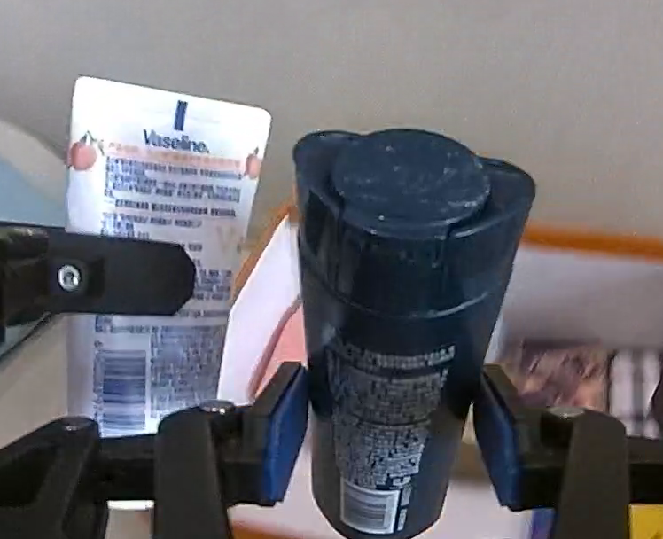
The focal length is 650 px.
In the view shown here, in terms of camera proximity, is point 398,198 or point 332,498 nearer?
point 398,198

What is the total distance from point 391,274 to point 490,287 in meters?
0.02

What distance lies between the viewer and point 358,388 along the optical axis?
0.361ft

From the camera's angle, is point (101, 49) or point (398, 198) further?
point (101, 49)

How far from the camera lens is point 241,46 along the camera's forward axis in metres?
0.55

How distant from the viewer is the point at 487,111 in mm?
468

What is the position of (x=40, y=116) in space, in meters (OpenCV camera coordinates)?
(-0.349, -0.175, 0.711)

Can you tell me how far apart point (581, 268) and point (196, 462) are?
1.111 ft

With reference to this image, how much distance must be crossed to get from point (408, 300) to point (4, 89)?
0.79 m

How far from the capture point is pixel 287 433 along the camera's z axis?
0.352ft

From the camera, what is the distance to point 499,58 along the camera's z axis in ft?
1.48

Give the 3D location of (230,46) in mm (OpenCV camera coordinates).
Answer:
(-93, -196, 556)

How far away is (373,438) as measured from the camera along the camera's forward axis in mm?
116

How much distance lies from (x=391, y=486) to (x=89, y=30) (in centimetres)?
64.3

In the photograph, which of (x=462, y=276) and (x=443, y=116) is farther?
(x=443, y=116)

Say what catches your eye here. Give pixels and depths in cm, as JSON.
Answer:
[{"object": "dark bottle", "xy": [396, 336], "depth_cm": 10.0}]

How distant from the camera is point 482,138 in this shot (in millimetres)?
478

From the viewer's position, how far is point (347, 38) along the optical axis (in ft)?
1.64
